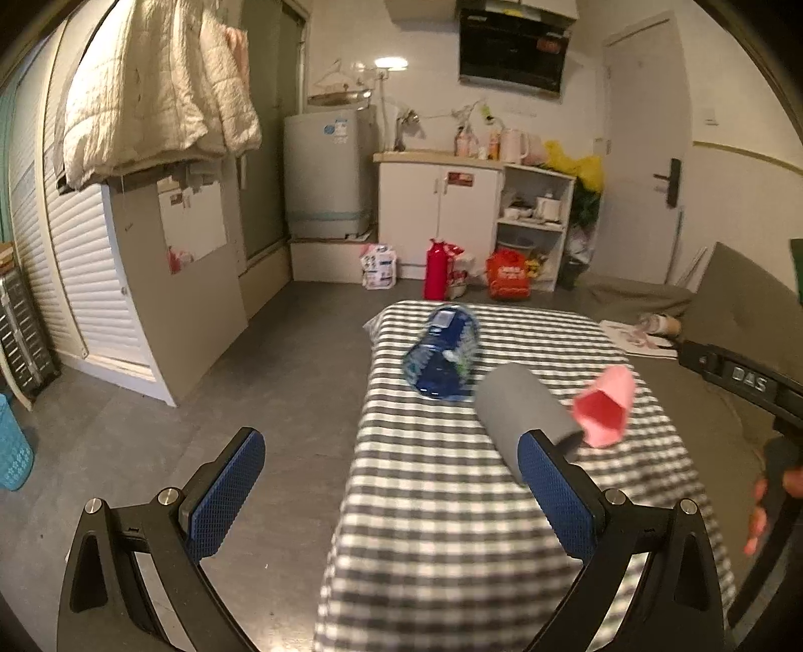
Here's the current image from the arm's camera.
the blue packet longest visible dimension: 11.0 cm
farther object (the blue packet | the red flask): the red flask
